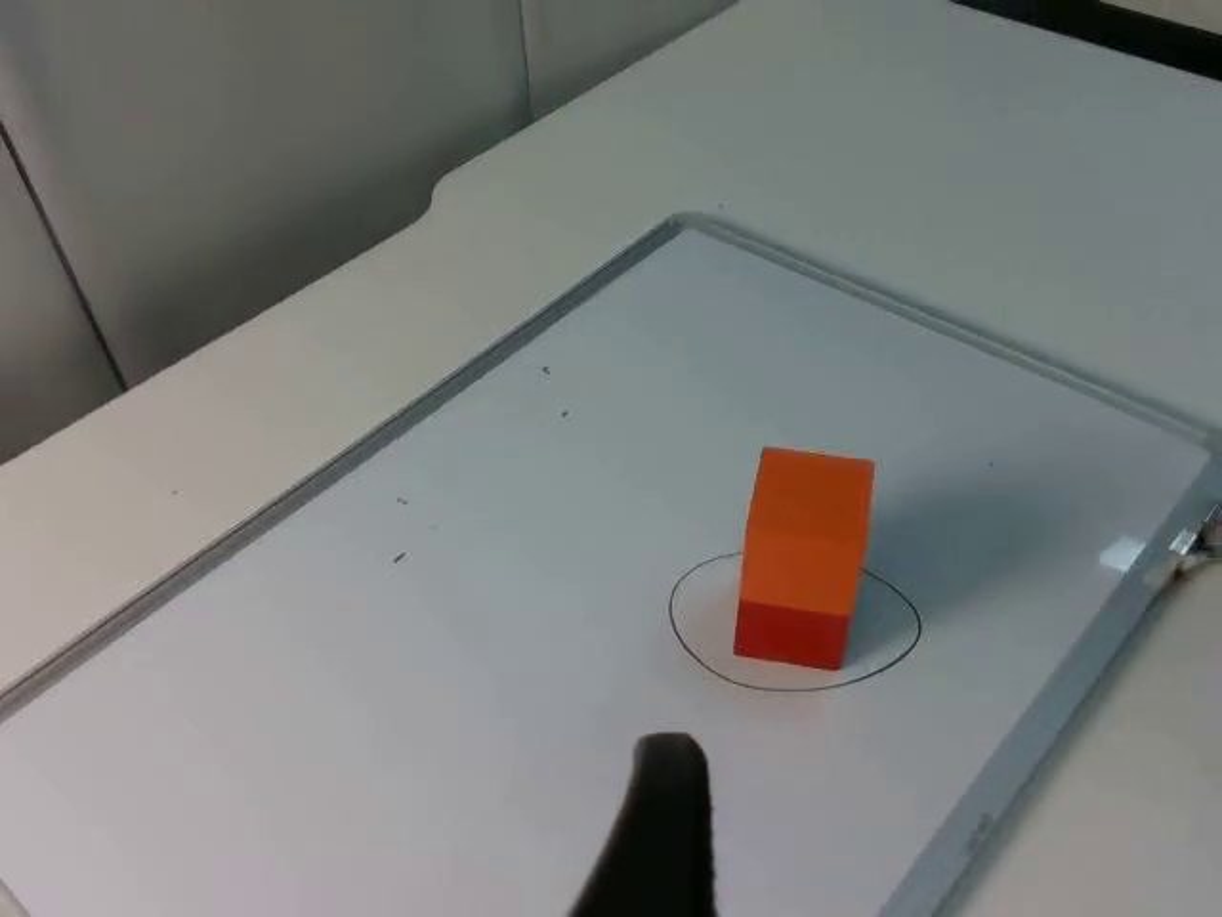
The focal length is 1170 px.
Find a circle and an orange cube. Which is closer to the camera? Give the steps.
Circle: at (701, 606), depth: about 57.8 cm
Orange cube: at (808, 520), depth: about 48.1 cm
Comparison: 48.1 < 57.8
Answer: orange cube
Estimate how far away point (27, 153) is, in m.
0.683
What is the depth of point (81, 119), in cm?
69.7
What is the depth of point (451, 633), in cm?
57.7
